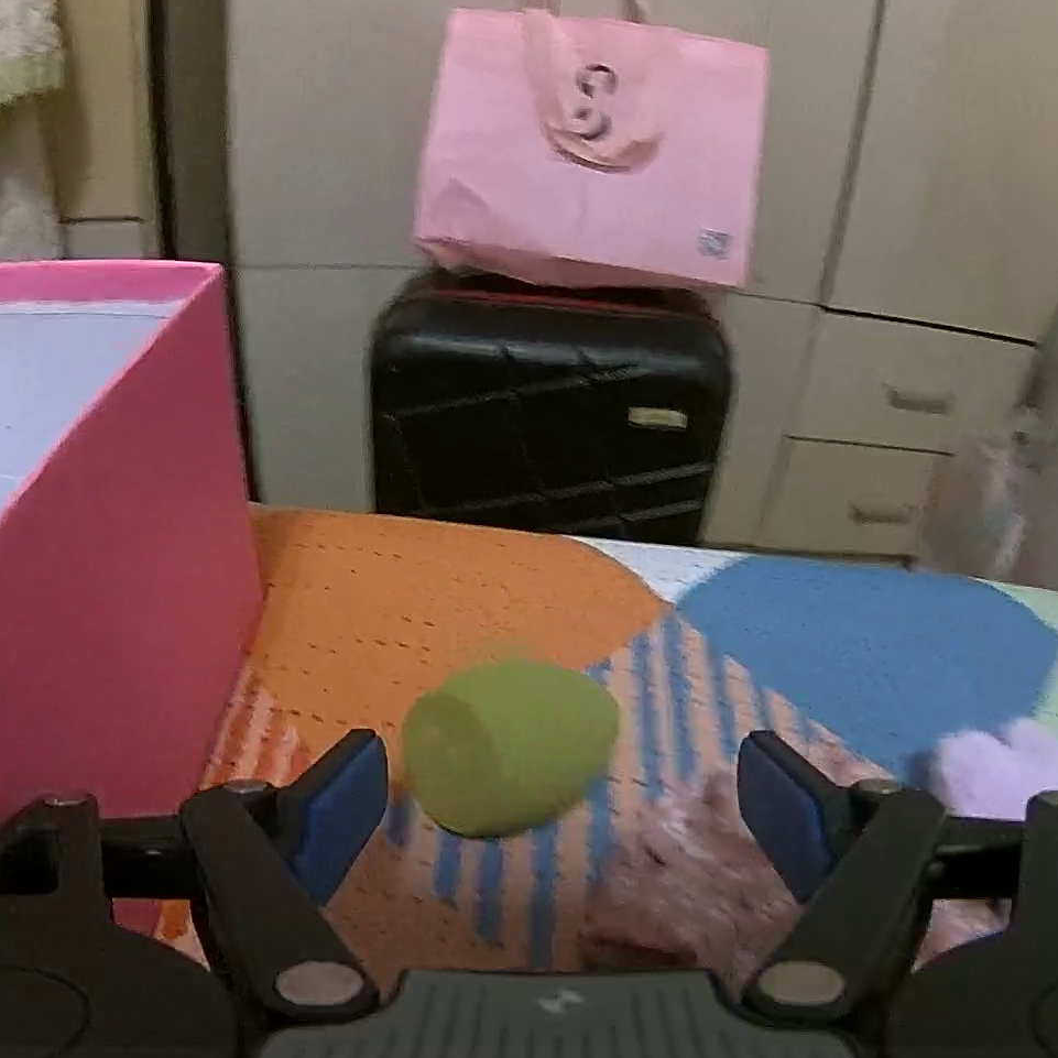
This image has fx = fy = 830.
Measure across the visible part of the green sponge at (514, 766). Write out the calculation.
Real size ≈ 4.3 cm
Opposite edges: (502, 659), (522, 834)
Size in the image = √((522 − 502)² + (834 − 659)²) = 176 px
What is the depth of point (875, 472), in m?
1.079
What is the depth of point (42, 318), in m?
0.181
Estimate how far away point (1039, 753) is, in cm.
19.2
